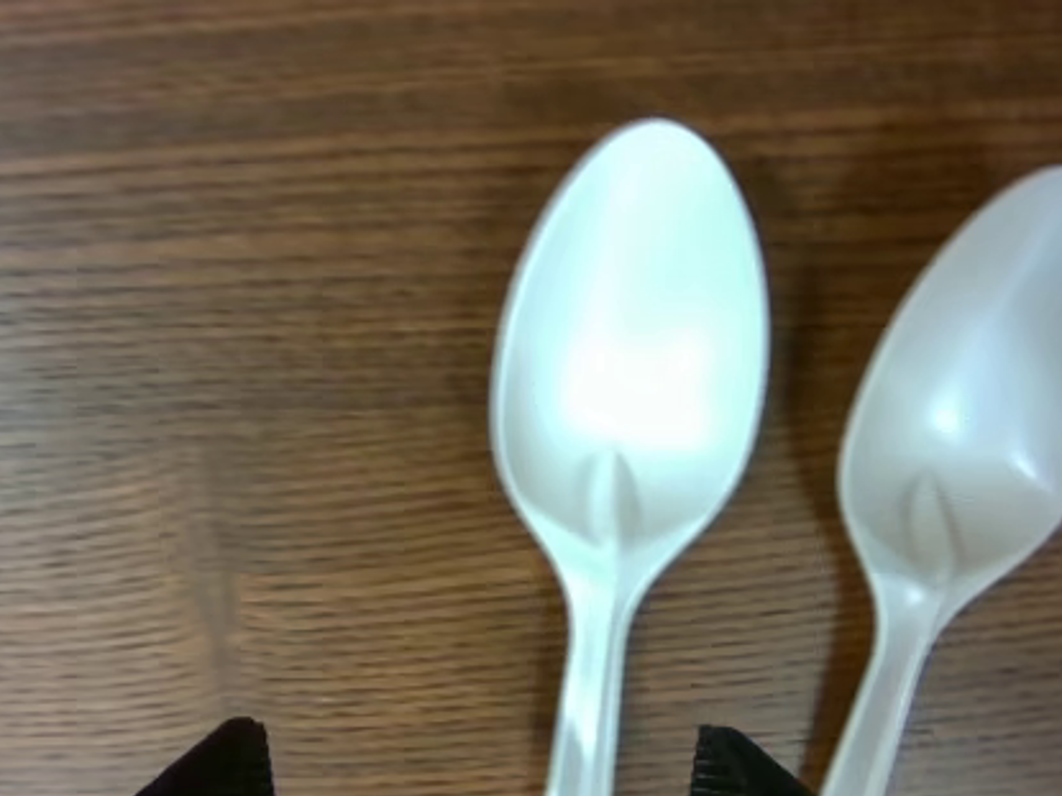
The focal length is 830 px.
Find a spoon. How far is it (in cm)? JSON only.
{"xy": [994, 385], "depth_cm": 11.6}
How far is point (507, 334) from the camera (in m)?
0.116
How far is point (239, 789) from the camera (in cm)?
8.4
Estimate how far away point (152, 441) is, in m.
0.128
